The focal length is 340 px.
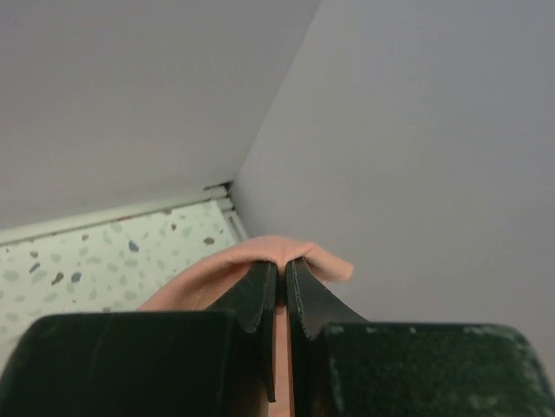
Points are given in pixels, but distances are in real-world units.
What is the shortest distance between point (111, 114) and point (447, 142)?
375 millimetres

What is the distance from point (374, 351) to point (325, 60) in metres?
0.46

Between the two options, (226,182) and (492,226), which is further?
(226,182)

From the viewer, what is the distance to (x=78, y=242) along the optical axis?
0.51m

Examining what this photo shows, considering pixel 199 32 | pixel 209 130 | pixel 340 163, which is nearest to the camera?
pixel 199 32

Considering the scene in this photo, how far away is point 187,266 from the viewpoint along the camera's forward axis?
560mm

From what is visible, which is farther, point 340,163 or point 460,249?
point 340,163

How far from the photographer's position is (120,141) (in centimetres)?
44.5

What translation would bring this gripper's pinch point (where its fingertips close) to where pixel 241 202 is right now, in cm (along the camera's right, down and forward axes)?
(-8.4, -4.0, 53.0)

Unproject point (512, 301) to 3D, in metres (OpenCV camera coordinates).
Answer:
(0.214, 0.082, 0.316)

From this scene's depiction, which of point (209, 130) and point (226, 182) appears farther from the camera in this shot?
point (226, 182)

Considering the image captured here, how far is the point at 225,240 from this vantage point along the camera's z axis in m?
0.61

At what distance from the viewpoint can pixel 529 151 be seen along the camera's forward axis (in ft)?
0.93

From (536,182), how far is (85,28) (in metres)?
0.42

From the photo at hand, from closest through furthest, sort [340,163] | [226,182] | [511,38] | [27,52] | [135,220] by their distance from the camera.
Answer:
1. [511,38]
2. [27,52]
3. [340,163]
4. [135,220]
5. [226,182]

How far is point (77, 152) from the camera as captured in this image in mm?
426

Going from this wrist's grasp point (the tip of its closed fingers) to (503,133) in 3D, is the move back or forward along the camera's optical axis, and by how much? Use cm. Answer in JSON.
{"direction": "forward", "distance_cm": 14.5}

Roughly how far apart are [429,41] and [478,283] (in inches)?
9.58

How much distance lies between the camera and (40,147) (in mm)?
393

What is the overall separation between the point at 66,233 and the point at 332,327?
1.901ft

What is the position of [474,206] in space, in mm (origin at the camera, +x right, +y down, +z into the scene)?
(184, -7, 327)

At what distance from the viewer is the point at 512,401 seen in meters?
0.03

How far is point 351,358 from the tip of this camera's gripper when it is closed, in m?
0.12

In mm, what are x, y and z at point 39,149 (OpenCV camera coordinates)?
(-288, -75, 396)

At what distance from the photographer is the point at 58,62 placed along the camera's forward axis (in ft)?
1.05

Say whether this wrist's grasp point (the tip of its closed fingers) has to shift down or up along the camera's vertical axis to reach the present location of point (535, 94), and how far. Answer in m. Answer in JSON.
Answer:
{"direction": "up", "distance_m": 0.114}

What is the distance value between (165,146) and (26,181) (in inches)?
6.99
